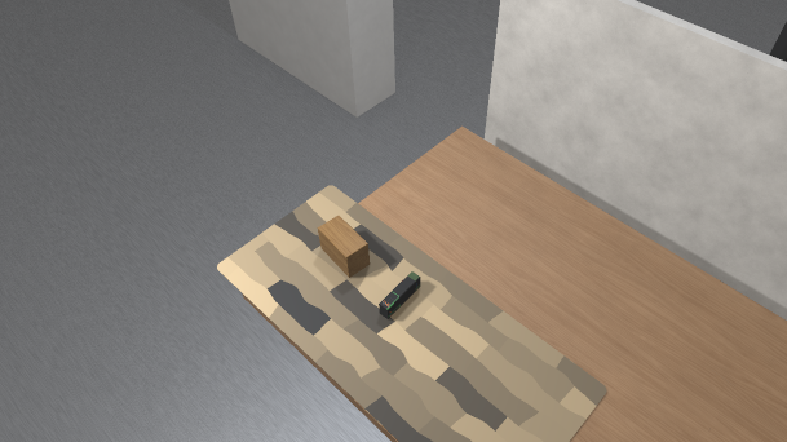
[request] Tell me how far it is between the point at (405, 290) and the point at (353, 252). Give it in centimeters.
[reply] 10.6
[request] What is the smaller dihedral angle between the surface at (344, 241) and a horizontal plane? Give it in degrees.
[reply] 0
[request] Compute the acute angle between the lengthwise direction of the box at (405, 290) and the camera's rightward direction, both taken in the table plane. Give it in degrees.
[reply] 49
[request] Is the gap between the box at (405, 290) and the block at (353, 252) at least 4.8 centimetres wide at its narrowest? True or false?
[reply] True.
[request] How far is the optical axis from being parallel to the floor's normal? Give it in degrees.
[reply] 40
